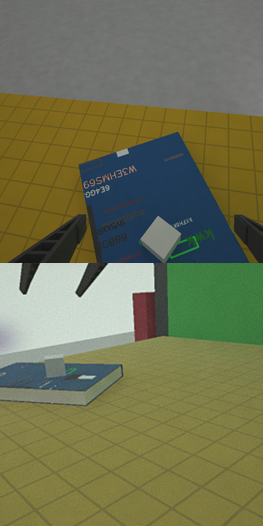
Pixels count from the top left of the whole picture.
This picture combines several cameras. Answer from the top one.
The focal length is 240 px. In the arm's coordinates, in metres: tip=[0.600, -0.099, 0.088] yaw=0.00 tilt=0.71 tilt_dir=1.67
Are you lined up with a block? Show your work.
Block: pixel (161, 239)
Spot straight below the gripper: (163, 251)
Offset right in the picture ≈ -0.001 m
Offset up in the picture ≈ 0.011 m
Picture right, in the arm's axes = (cos(yaw), sin(yaw)) = (cos(0.00), sin(0.00)) = (1.000, 0.000)
Picture up, in the arm's axes = (-sin(yaw), cos(yaw)) = (0.000, 1.000)
Move = offset right × picture right + offset up × picture up = -0.001 × (1.000, 0.000) + 0.011 × (0.000, 1.000) = (-0.001, 0.011) m
New position = tip + move = (0.600, -0.099) + (-0.001, 0.011) = (0.599, -0.088) m
Distance to move = √((-0.001)² + 0.011²) = 0.011 m
Lined up (within 0.02 m)? 0.011 < 0.02, so yes
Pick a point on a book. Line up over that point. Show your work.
Book: pixel (149, 194)
Spot straight below the gripper: (163, 251)
Offset right in the picture ≈ -0.014 m
Offset up in the picture ≈ 0.067 m
Picture right, in the arm's axes = (cos(yaw), sin(yaw)) = (cos(0.00), sin(0.00)) = (1.000, 0.000)
Picture up, in the arm's axes = (-sin(yaw), cos(yaw)) = (0.000, 1.000)
Move = offset right × picture right + offset up × picture up = -0.014 × (1.000, 0.000) + 0.067 × (0.000, 1.000) = (-0.014, 0.067) m
New position = tip + move = (0.600, -0.099) + (-0.014, 0.067) = (0.586, -0.032) m
Distance to move = √((-0.014)² + 0.067²) = 0.068 m
Already lined up (within 0.02 m)? 0.068 ≥ 0.02, so no
